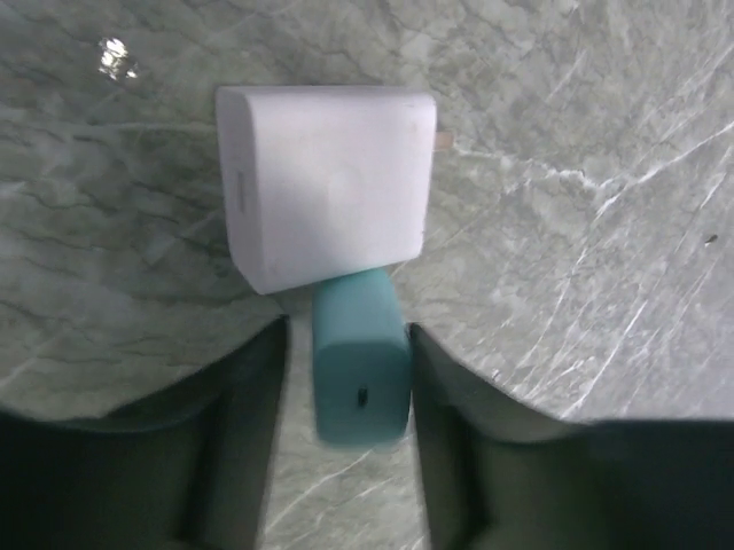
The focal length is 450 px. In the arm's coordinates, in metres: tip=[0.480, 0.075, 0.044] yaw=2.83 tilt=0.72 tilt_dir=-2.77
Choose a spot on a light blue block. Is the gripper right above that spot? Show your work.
Light blue block: pixel (360, 337)
Spot straight below the gripper: (347, 331)
Error right in the picture: about -0.012 m (measured parallel to the ground, though from here the point appears right of the landing spot)
Error up in the picture: about 0.017 m
Picture right, in the arm's axes = (cos(yaw), sin(yaw)) = (cos(2.83), sin(2.83)) = (-0.952, 0.307)
Picture up, in the arm's axes = (-sin(yaw), cos(yaw)) = (-0.307, -0.952)
Move = error right * picture right + error up * picture up = -0.012 * (-0.952, 0.307) + 0.017 * (-0.307, -0.952) = (0.006, -0.020) m
Goal = tip + move = (0.480, 0.075) + (0.006, -0.020) = (0.486, 0.055) m
Distance to move = sqrt(0.006^2 + (-0.020)^2) = 0.021 m
Lined up (within 0.02 m)? 0.021 >= 0.02, so no
